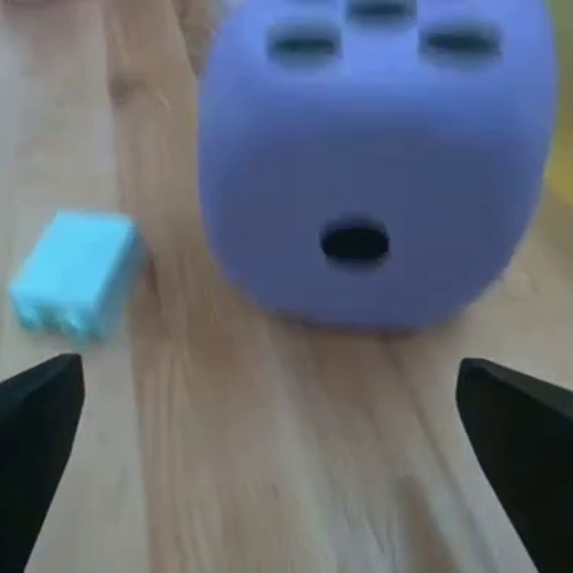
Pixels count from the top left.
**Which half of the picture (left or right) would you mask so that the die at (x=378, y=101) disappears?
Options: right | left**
right

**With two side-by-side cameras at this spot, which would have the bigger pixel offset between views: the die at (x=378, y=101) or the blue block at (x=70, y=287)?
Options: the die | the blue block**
the die

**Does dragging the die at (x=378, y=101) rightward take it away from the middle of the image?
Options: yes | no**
yes

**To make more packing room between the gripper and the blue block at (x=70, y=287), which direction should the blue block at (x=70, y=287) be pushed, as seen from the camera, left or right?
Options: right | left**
left

